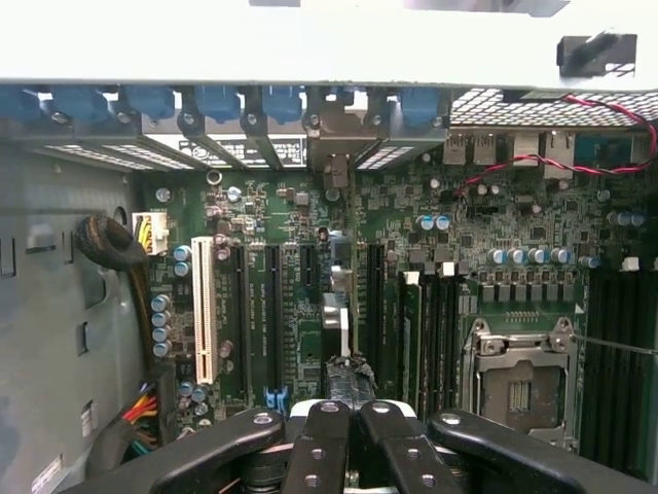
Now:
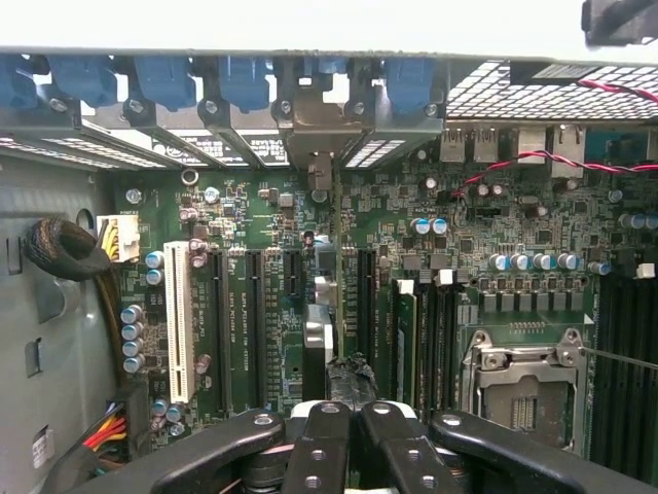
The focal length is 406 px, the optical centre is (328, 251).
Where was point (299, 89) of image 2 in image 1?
[325, 103]
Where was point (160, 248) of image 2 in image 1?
[187, 242]
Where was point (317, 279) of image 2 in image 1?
[333, 268]
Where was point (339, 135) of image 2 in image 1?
[357, 141]
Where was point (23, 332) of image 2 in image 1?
[73, 316]
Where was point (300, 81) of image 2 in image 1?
[327, 98]
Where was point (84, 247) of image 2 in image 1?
[123, 241]
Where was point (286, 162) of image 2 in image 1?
[302, 164]
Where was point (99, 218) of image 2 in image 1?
[134, 215]
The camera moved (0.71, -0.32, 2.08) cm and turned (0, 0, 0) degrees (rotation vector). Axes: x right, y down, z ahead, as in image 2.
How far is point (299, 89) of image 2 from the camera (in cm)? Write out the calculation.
In image 1: (325, 103)
Lens distortion: small
Corrected for the turn = (325, 103) rotated by (0, 0, 0) degrees = (325, 103)
Disparity in x = 325 − 299 = 26 px
Pixels from centre = 325 − 328 = -3 px
Depth = (focal length × move right − pixels from centre × move ahead) / disparity = (406 × 0.71 − (-3) × 2.08) / 26 = (288.26 − (-6.24)) / 26 = 294.5 / 26 = 11.3 cm
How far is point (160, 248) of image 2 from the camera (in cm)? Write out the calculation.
In image 1: (187, 242)
Lens distortion: small
Corrected for the turn = (187, 242) rotated by (0, 0, 0) degrees = (187, 242)
Disparity in x = 187 − 160 = 27 px
Pixels from centre = 187 − 328 = -141 px
Depth = (focal length × move right − pixels from centre × move ahead) / disparity = (406 × 0.71 − (-141) × 2.08) / 27 = (288.26 − (-293.28)) / 27 = 581.54 / 27 = 21.5 cm
